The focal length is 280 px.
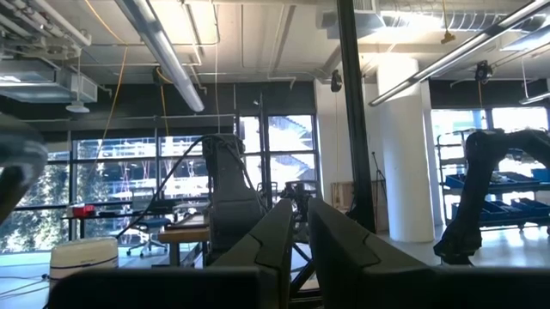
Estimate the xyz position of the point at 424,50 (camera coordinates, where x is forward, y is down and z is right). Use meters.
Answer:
(3.647, -1.414, 1.957)

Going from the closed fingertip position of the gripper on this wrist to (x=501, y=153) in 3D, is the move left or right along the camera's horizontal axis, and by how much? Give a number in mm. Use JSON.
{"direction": "right", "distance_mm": 490}

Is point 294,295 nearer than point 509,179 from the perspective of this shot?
Yes

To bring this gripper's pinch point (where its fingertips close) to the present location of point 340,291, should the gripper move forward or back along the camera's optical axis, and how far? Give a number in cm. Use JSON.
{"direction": "back", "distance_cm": 3.9}

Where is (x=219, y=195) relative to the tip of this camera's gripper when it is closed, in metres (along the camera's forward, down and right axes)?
(0.293, 0.036, -0.093)

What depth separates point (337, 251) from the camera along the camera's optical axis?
72 mm

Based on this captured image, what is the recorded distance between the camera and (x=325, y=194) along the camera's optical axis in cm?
467.3

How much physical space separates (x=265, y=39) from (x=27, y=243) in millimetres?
4537

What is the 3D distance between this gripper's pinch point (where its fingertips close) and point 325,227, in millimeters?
29

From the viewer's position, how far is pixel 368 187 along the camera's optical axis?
0.699 metres

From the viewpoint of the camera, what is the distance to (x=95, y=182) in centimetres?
430.2

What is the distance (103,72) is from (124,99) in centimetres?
49.2

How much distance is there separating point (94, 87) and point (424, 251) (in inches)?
218.04

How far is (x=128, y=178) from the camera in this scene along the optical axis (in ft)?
14.321

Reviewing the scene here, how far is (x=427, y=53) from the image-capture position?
370.9 cm

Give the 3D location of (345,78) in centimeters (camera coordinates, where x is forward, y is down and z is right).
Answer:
(72.6, -20.6, 17.8)

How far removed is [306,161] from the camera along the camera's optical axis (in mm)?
4852

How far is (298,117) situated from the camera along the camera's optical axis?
4.917 metres

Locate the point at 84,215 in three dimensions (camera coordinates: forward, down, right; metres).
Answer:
(3.793, 0.809, -2.642)

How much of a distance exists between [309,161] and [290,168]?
35.3cm

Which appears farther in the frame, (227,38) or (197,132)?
(197,132)

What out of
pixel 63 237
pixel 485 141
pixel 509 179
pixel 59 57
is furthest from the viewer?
pixel 509 179

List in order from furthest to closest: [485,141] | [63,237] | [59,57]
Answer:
[63,237]
[59,57]
[485,141]

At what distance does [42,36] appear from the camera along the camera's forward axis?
10.539 feet

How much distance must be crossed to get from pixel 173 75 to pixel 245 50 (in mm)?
1301

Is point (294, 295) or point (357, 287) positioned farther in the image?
point (294, 295)

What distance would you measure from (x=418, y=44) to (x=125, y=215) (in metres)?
4.604
